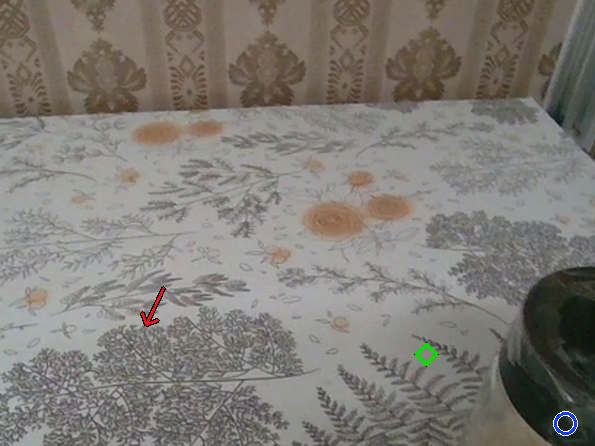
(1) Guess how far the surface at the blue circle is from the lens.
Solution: 15.5 centimetres
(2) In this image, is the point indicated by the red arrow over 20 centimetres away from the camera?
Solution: yes
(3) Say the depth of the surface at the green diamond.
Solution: 29.8 centimetres
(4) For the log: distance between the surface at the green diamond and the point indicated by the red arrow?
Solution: 15.1 centimetres
